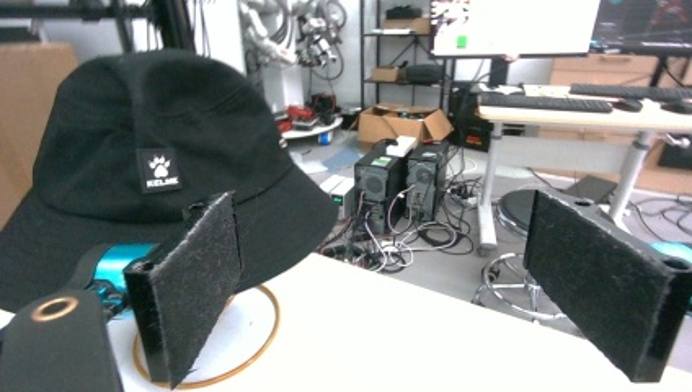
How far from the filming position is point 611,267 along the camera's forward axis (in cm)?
7.4

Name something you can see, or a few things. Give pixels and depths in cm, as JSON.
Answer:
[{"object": "little paw label", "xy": [157, 169], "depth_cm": 25.7}]

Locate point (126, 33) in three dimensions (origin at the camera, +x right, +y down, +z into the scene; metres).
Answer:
(-0.717, -0.530, 1.151)

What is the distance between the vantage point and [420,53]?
3.17 m

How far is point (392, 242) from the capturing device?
1.73m

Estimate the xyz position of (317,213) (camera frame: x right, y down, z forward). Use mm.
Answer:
(-26, 16, 328)

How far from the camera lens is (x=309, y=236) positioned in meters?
0.31

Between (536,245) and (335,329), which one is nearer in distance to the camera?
(536,245)

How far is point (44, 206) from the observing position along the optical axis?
269 mm

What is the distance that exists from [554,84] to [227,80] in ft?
7.76

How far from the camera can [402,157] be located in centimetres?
170.0

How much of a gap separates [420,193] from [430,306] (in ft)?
4.59

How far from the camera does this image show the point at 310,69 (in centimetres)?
355.3

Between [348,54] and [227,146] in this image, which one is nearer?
[227,146]

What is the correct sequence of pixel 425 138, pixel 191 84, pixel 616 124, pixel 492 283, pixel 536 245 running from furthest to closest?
1. pixel 425 138
2. pixel 492 283
3. pixel 616 124
4. pixel 191 84
5. pixel 536 245

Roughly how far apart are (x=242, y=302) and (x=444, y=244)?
1.40m

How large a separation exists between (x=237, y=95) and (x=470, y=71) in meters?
3.02

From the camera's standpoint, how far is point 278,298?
0.45 m
